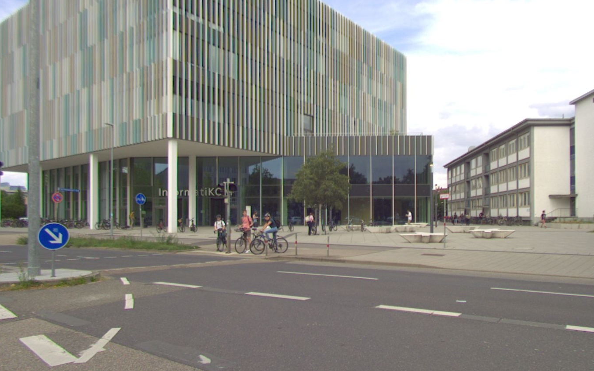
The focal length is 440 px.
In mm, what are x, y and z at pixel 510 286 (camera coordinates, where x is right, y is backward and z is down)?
(4604, -8958, 2121)

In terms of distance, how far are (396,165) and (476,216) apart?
81.7 ft

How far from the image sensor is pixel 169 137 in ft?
130

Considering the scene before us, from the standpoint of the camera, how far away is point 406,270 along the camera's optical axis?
12506 millimetres

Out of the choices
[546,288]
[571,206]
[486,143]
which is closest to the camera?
[546,288]

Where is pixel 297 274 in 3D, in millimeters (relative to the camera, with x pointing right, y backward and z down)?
(46, -11613, 2317)

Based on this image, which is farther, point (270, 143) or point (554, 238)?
point (270, 143)

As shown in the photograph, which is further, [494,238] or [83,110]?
[83,110]

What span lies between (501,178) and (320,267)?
48.5m

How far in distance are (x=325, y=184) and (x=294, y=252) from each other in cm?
1196

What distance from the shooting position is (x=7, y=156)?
6386cm

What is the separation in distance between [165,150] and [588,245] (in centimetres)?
3906

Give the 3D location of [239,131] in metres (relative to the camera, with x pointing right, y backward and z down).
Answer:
(-5.64, -45.53, -5.31)

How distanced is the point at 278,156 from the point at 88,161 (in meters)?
22.9

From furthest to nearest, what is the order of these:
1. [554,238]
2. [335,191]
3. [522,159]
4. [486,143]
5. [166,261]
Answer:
[486,143] → [522,159] → [335,191] → [554,238] → [166,261]

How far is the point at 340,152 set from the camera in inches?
1956

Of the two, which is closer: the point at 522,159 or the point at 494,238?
the point at 494,238

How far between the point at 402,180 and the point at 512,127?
47.7 ft

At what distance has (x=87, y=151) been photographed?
161 feet

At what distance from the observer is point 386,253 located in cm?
1710

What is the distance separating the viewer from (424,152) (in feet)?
159

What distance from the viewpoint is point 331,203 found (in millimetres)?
30820

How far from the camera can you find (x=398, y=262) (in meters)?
14.1
